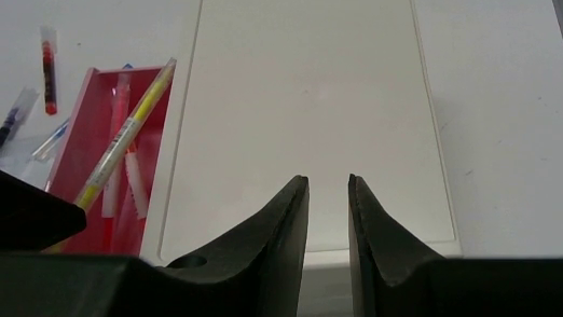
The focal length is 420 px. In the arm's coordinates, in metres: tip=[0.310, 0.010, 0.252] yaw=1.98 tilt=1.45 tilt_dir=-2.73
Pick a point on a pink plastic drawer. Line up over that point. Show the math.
Pink plastic drawer: at (87, 138)
Going straight down, the gripper lands at: (344, 254)
Offset right in the picture ≈ -0.186 m
Offset up in the picture ≈ 0.094 m
Picture right, in the arm's axes = (cos(yaw), sin(yaw)) = (cos(1.98), sin(1.98)) = (-0.398, 0.917)
Picture up, in the arm's axes = (-sin(yaw), cos(yaw)) = (-0.917, -0.398)
Move = offset right · picture right + offset up · picture up = -0.186 · (-0.398, 0.917) + 0.094 · (-0.917, -0.398) = (-0.012, -0.208) m
New position = tip + move = (0.310, 0.010) + (-0.012, -0.208) = (0.298, -0.198) m
Distance to move = √((-0.012)² + (-0.208)²) = 0.208 m
Lined up to begin with (within 0.02 m)? 0.208 ≥ 0.02, so no
